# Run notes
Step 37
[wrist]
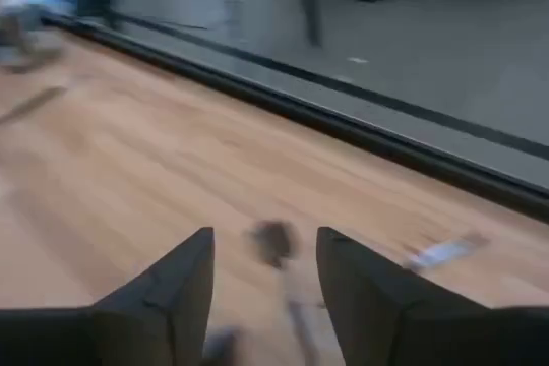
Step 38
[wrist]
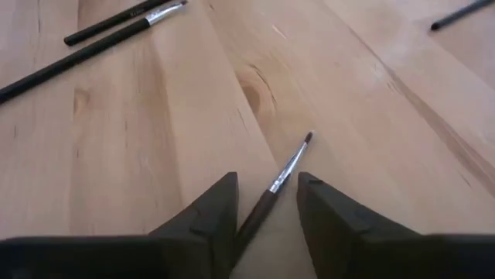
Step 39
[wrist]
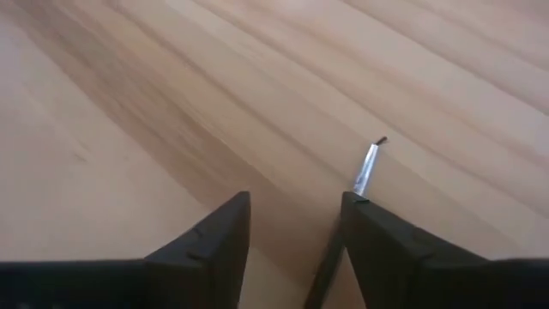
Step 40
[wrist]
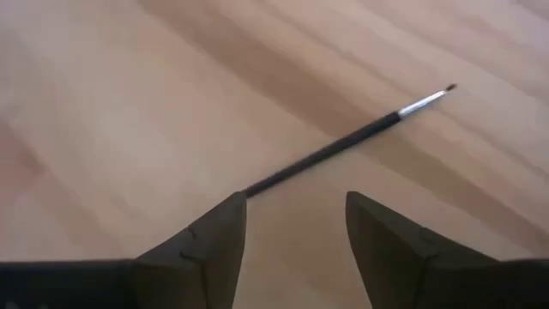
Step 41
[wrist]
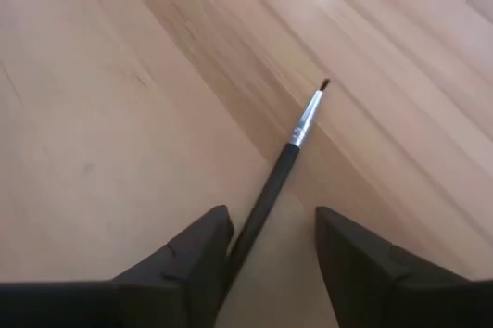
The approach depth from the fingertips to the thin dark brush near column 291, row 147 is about 0.007m.
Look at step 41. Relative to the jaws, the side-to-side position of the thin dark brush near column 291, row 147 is 0.007m right.
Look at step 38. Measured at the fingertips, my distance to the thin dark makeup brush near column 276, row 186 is 0.006m.
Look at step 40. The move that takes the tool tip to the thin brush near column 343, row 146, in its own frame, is 0.028m right, 0.007m up and 0.049m forward.
